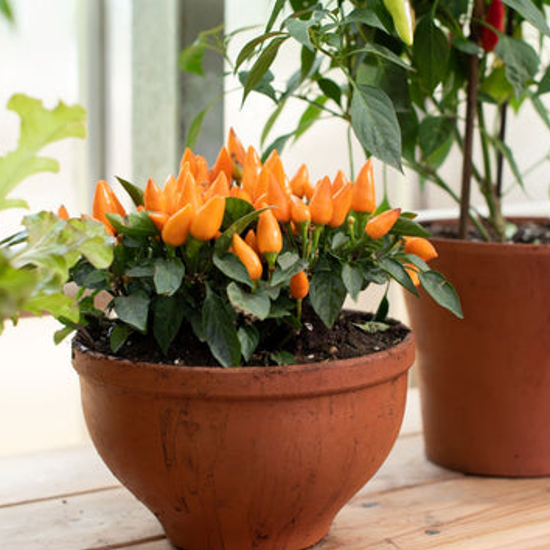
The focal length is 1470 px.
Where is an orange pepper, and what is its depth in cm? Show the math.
Pixel: (364, 190)
Opposite edges: (362, 212), (367, 160)
Size in pixels = √((367 - 362)² + (212 - 160)²) = 52 px
Actual size ≈ 3.5 cm
Distance = focal length × actual size / size in pixels = 1470 × 3.5 / 52 = 98.9 cm
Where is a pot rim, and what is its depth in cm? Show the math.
Pixel: (249, 375)
Opposite edges: (81, 375), (410, 365)
Size in pixels = √((410 - 81)² + (375 - 365)²) = 329 px
Actual size ≈ 21.1 cm
Distance = focal length × actual size / size in pixels = 1470 × 21.1 / 329 = 94.3 cm
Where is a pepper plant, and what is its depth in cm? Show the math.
Pixel: (244, 255)
Opposite edges: (73, 274), (424, 233)
Size in pixels = √((424 - 73)² + (274 - 233)²) = 353 px
Actual size ≈ 23.4 cm
Distance = focal length × actual size / size in pixels = 1470 × 23.4 / 353 = 97.4 cm
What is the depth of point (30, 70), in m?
1.47
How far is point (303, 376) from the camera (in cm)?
93.8
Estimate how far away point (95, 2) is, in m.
1.43
